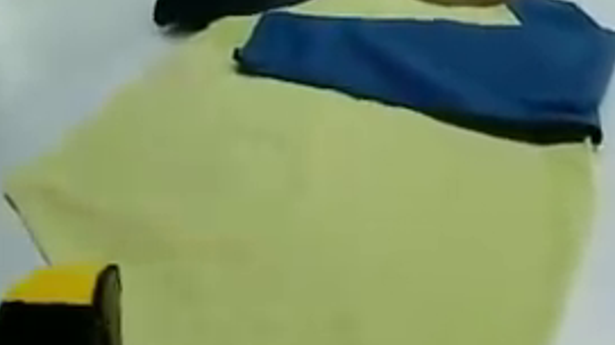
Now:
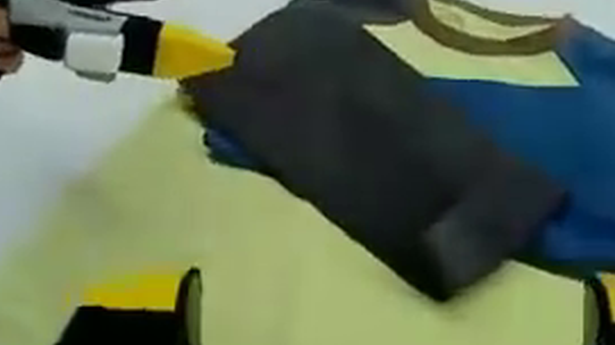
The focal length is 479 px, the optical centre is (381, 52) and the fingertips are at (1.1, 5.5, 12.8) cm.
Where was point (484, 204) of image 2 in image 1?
[446, 91]
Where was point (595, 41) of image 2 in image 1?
out of view
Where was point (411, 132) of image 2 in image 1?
[389, 51]
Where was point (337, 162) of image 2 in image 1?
[335, 69]
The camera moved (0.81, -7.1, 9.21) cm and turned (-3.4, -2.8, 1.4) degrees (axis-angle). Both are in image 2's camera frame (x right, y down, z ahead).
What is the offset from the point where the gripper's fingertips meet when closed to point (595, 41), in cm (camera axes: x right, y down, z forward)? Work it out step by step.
Same point in image 1: out of view, so can't triangulate
Depth by eye ≈ 32.8 cm
Right of the camera ≈ 15.8 cm
Down from the camera ≈ -0.8 cm
From the fingertips = (right, down, depth) − fingertips = (15.8, -0.8, 32.8) − (1.1, 5.5, 12.8) = (14.7, -6.3, 20.0) cm
Would the fingertips close on that exact spot? no
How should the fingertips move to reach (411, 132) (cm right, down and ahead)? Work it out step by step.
Same point in image 1: (389, 51)
Lens distortion: small
With the camera's turn undone = (389, 51) rotated by (3.4, 2.8, -1.4) degrees = (412, 22)
Parallax in y = 22 − 132 = -110 px
Pixels from centre = 22 − 52 = -30 px
Depth = (focal length × move down − pixels from centre × move ahead) / parallax = (479 × (-7.1) − (-30) × 9.21) / (-110) = (-3400.9 − (-276.3)) / (-110) = -3124.6 / (-110) = 28.4 cm
Right of the camera = (x − centre x) × depth / focal length = (411 − 381) × 28.4 / 479 = 1.8 cm
Down from the camera = (y − centre y) × depth / focal length = (132 − 52) × 28.4 / 479 = 4.7 cm
From the fingertips = (right, down, depth) − fingertips = (1.8, 4.7, 28.4) − (1.1, 5.5, 12.8) = (0.7, -0.8, 15.6) cm
Would the fingertips close on that exact spot? no
